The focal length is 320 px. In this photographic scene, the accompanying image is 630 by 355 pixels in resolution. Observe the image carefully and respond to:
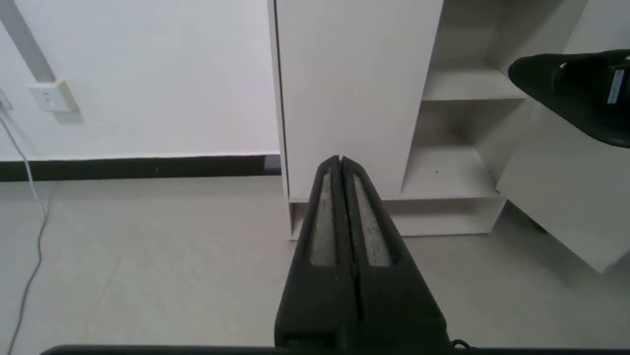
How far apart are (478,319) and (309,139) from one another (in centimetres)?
45.0

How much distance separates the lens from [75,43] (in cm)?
62.7

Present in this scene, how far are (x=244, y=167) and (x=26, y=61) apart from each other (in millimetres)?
484

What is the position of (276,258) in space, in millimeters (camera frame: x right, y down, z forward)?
(-78, 159, 665)

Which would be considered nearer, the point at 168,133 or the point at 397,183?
the point at 397,183

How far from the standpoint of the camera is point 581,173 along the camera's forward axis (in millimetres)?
469

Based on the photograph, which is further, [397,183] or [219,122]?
[219,122]

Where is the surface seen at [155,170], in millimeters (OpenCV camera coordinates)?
(-403, -31, 808)

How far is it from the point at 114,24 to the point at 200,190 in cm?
39.1

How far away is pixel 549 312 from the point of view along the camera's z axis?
1.946ft

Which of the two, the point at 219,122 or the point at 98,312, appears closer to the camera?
the point at 98,312

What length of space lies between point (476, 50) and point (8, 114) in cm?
103.3

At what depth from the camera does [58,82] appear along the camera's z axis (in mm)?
661

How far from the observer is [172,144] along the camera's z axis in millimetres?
776

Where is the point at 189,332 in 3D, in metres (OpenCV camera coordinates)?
(-0.216, 0.262, 0.552)

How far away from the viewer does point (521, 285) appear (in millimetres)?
634

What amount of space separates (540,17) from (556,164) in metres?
0.237

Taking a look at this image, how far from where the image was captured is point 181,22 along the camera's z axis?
0.616 m

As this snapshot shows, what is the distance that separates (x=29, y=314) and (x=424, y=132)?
0.883 m

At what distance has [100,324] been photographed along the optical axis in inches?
22.04

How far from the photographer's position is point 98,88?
2.236ft
